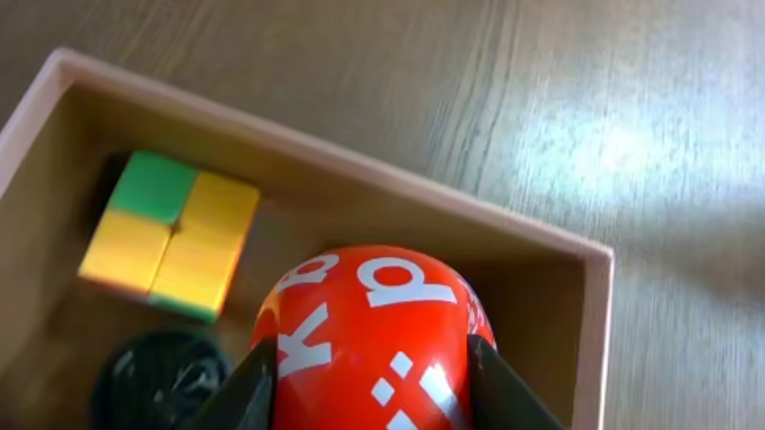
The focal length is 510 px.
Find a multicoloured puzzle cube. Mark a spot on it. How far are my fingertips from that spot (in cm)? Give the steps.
Where the fingertips would meet: pixel (371, 363), depth ≈ 9.5 cm
Multicoloured puzzle cube: pixel (164, 251), depth ≈ 18.6 cm
Ahead = object depth − fingertip depth = 18.6 − 9.5 = 9.1 cm
Right of the fingertips ≈ -7.7 cm
Down from the fingertips ≈ -0.9 cm
Total distance = √(ahead² + right² + down²) = √(9.1² + (-7.7)² + (-0.9)²) = 12.0 cm
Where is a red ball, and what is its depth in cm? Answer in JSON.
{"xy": [369, 313], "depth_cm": 8.3}
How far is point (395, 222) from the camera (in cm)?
20.0
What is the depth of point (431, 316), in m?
0.086
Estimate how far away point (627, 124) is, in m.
0.334
